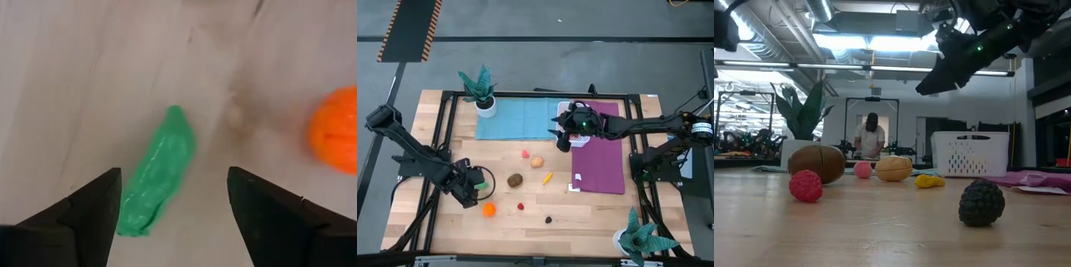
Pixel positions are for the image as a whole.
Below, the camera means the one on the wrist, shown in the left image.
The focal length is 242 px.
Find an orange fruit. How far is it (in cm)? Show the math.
Location: (351, 129)
Endpoints: (343, 87), (343, 171)
Size in pixels = 171 - 87 = 84 px
Real size ≈ 4.7 cm
Depth = focal length × real size / size in pixels = 242 × 4.7 / 84 = 13.5 cm
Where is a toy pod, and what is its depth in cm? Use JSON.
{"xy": [158, 172], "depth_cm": 14.4}
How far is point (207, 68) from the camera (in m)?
0.162
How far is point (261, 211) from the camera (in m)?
0.079
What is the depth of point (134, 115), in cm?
16.8
